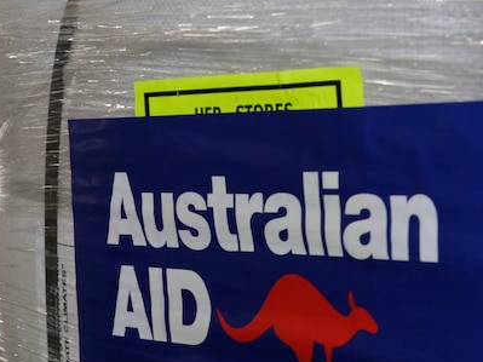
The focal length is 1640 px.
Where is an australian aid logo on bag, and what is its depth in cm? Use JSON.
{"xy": [302, 273], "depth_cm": 148.2}
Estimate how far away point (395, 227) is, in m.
1.42
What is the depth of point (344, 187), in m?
1.45
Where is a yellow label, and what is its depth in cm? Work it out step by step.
Position in the image: (252, 93)
Edge pixels: (136, 101), (361, 86)
Size in the image = sqrt((361 - 136)^2 + (101 - 86)^2) = 225 px
Physical size: about 20.7 cm
Depth = focal length * physical size / size in the image = 1640 * 20.7 / 225 = 150.9 cm
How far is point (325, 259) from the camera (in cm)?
146.3
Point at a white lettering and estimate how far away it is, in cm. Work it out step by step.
Position in the image: (275, 222)
Edge pixels: (108, 227), (437, 222)
Size in the image = sqrt((437 - 108)^2 + (227 - 222)^2) = 329 px
Physical size: about 29.7 cm
Depth = focal length * physical size / size in the image = 1640 * 29.7 / 329 = 148.0 cm
